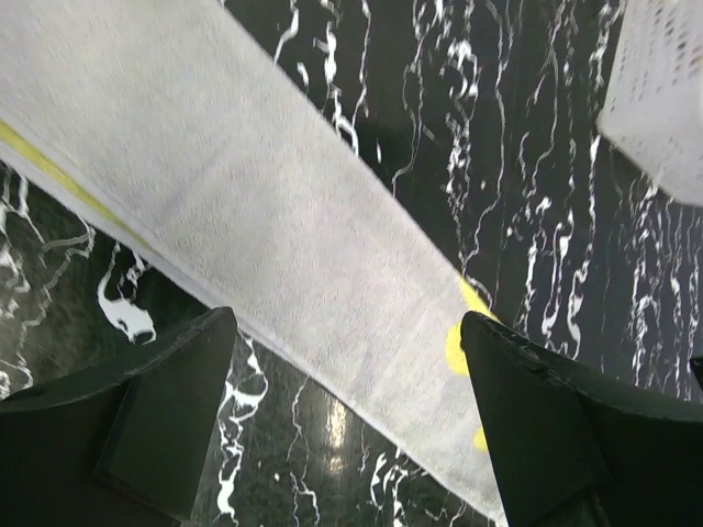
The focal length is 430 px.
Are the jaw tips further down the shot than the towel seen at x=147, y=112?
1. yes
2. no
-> 1.
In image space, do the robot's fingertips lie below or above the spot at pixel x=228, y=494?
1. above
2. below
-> 1.
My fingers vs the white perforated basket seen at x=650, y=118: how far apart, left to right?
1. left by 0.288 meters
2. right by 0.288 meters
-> 2.
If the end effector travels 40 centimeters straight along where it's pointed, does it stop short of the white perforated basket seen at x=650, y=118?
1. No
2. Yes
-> 1.
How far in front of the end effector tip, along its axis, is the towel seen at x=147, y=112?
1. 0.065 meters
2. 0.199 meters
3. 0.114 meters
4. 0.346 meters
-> 3.
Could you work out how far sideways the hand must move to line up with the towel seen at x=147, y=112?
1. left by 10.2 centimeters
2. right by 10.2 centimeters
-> 1.
